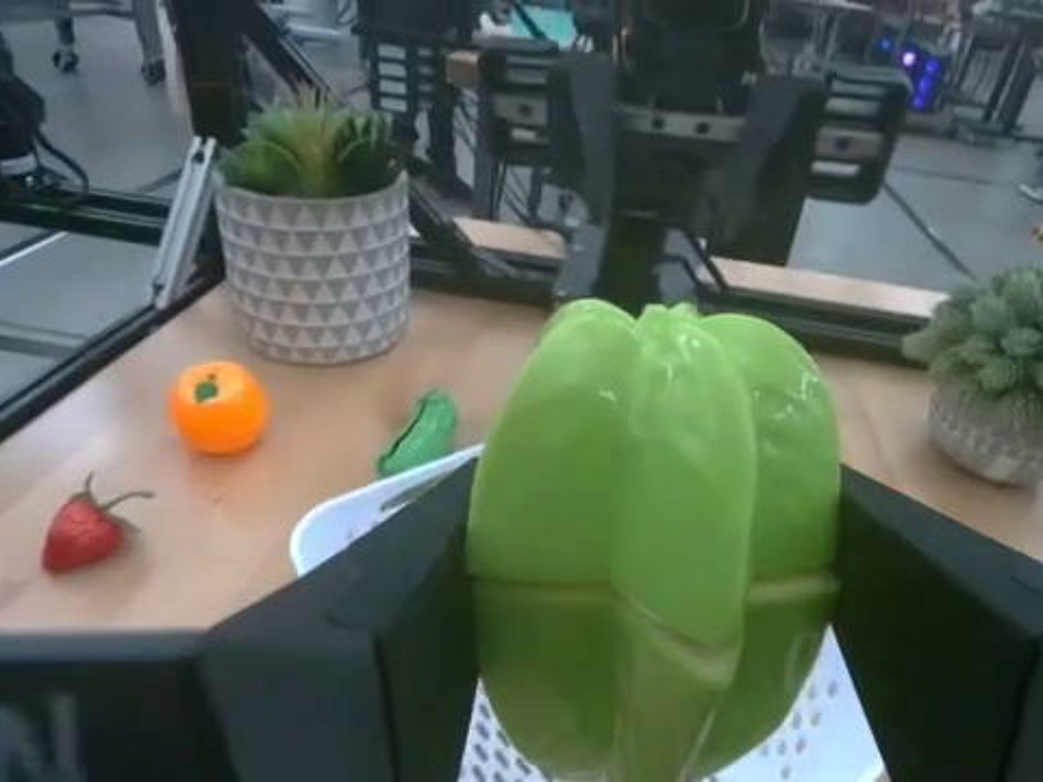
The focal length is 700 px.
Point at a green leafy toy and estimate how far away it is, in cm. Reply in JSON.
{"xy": [650, 544], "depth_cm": 8.1}
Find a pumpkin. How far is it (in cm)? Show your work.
Pixel: (220, 409)
Edge pixels: (219, 361), (219, 455)
Size in the image = 455 − 361 = 94 px
Actual size ≈ 5.6 cm
Depth = focal length × actual size / size in the image = 700 × 5.6 / 94 = 41.7 cm
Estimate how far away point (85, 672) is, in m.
0.03
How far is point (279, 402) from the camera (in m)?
0.48
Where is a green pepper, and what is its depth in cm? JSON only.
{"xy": [424, 444], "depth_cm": 41.7}
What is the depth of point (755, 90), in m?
0.30
